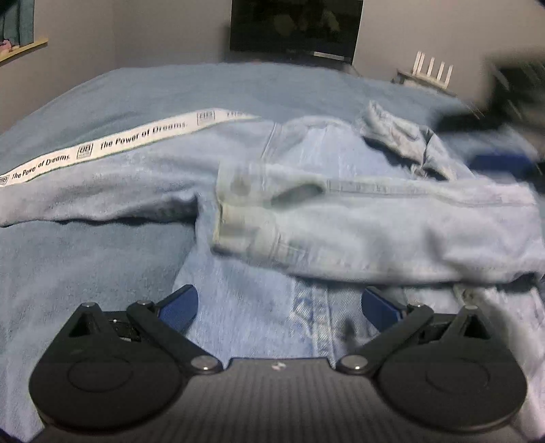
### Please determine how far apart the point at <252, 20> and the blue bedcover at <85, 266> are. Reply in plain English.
The blue bedcover at <85, 266> lies at a distance from the point at <252, 20> of about 1642 millimeters.

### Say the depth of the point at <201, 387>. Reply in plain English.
Relative to the camera, the point at <201, 387> sits at a depth of 49 millimeters.

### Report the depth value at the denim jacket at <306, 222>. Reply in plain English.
The denim jacket at <306, 222> sits 197 millimeters from the camera.

